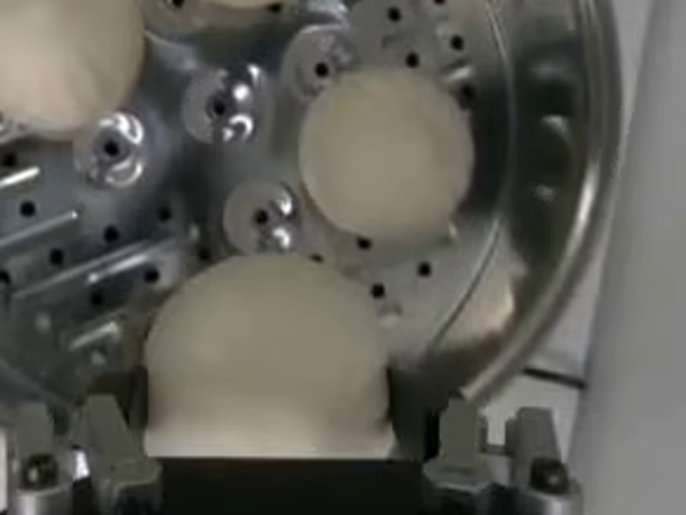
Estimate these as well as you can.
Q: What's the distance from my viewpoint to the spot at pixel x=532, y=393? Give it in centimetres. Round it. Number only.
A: 53
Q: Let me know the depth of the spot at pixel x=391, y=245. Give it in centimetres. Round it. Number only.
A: 36
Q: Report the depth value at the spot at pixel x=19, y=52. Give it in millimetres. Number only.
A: 269
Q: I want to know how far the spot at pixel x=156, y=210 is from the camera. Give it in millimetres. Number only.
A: 327
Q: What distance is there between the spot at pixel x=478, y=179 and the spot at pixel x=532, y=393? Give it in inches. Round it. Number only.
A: 8
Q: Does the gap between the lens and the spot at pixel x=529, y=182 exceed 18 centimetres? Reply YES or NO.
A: YES.
